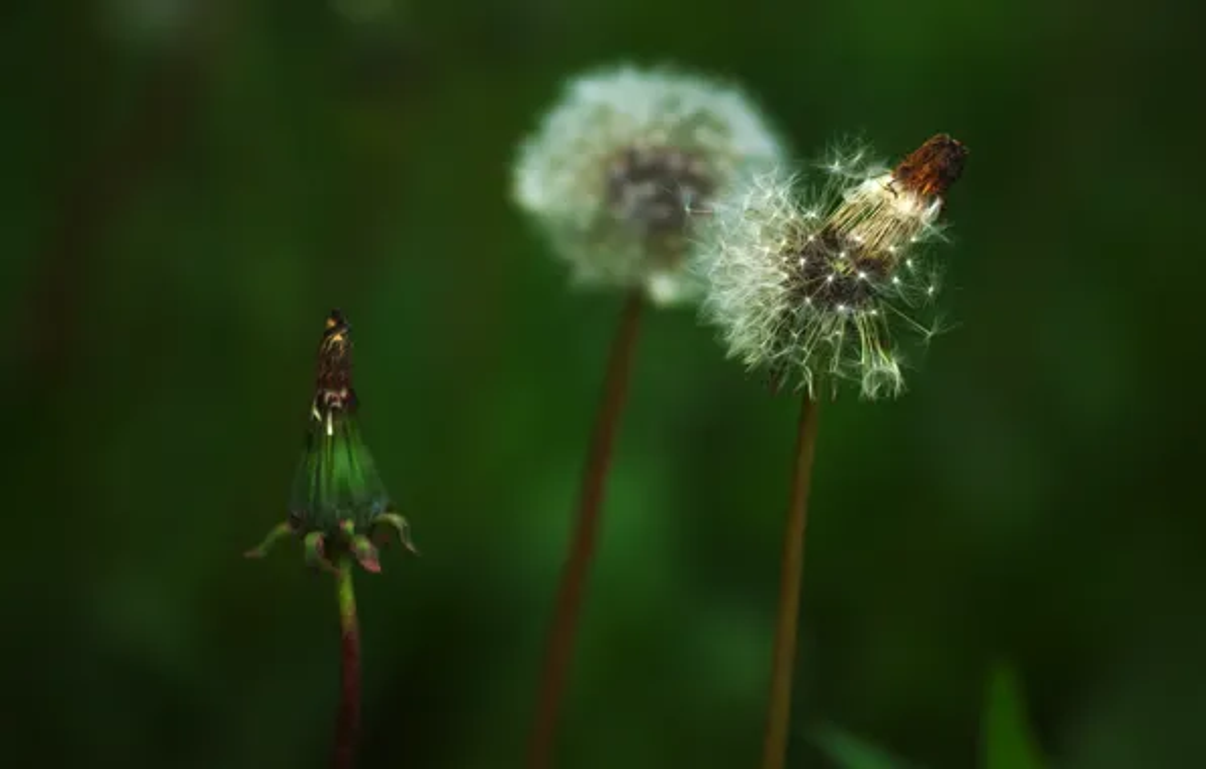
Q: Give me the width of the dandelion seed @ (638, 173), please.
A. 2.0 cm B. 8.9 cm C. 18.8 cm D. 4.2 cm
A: D
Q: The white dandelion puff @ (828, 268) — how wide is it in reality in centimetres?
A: 3.4 cm
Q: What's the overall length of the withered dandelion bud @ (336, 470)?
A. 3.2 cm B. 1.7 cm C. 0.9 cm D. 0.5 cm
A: A
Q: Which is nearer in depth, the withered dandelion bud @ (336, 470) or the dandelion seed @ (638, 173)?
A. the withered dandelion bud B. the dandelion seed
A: A
